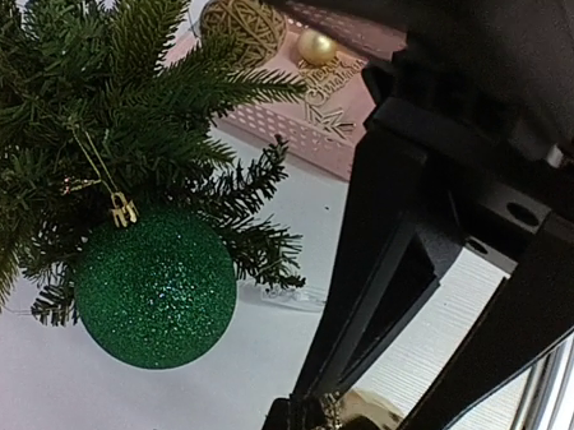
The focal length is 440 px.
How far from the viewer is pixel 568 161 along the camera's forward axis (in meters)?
0.08

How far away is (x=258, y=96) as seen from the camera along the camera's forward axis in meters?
0.23

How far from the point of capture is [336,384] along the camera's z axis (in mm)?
117

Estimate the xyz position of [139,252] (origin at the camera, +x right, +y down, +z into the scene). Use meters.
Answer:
(-0.060, 0.015, 0.171)

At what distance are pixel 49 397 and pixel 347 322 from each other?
17.95 inches

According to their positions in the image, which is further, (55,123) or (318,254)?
(318,254)

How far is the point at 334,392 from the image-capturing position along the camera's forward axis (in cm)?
11.9

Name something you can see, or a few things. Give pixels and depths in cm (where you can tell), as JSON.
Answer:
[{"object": "small gold ball", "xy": [315, 46]}, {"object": "woven gold ball", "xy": [241, 21], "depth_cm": 23.0}, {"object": "green glitter bauble", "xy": [156, 289], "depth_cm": 16.9}, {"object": "gold bauble", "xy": [373, 406]}]

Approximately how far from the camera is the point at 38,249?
0.18m

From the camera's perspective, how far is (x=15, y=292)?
1.517 ft

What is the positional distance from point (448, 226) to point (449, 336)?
1.219 feet

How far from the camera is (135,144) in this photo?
8.23 inches

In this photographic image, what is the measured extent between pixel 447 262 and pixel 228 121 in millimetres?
458

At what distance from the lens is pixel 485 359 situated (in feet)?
0.27

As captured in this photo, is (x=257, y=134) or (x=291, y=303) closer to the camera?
(x=291, y=303)

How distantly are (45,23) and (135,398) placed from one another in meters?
0.39

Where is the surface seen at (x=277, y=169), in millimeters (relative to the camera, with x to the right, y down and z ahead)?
(-6, -29, 273)
